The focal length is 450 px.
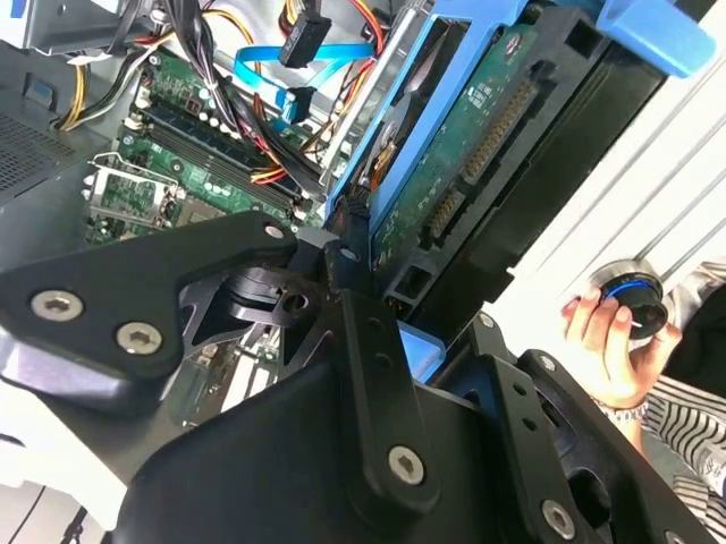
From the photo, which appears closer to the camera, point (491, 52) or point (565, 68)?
point (565, 68)

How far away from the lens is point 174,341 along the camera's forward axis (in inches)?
2.67

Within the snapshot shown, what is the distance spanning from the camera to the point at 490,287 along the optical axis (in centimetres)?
11.3

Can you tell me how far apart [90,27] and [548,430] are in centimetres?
29.7

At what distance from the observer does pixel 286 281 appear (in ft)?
0.345

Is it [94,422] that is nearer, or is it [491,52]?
[94,422]

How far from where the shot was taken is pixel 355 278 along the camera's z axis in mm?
113

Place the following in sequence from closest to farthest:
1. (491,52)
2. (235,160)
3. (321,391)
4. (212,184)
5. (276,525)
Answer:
(276,525)
(321,391)
(491,52)
(235,160)
(212,184)

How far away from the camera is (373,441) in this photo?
6.3 cm

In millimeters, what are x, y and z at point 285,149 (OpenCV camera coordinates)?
(-51, -83, 307)

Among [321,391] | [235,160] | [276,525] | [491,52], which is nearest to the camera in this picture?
[276,525]

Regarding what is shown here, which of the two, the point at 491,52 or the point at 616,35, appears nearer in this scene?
the point at 616,35

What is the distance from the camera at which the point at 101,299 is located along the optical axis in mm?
68

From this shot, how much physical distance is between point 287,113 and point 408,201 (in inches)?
3.63

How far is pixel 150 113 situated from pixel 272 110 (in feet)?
0.323

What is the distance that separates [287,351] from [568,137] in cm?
7.9

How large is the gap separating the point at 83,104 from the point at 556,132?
1.274 feet

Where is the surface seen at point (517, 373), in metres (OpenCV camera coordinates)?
(0.034, 0.023, 0.099)

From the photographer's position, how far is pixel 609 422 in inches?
4.05

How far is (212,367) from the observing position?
458mm

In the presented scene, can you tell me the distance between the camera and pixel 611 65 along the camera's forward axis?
0.085 metres

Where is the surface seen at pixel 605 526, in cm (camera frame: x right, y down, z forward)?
(4.7, 4.9, 8.5)

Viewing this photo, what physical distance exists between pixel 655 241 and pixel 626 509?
0.425 m
